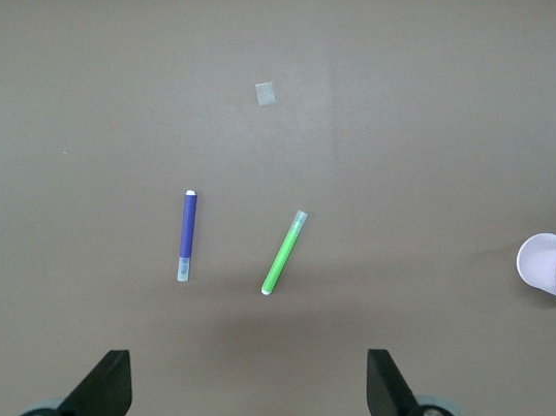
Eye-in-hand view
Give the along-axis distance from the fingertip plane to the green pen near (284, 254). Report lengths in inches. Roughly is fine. The green pen near (284, 254) is 16 in ahead.
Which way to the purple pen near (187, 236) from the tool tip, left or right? Left, no doubt.
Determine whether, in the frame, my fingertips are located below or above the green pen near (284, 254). In the frame, the fingertips are below the green pen near (284, 254).
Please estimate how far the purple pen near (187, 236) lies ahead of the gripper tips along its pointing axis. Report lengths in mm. Around 412 mm to go.
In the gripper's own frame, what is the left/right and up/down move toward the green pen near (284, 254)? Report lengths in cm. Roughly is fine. Shift 2 cm to the right and 4 cm down.
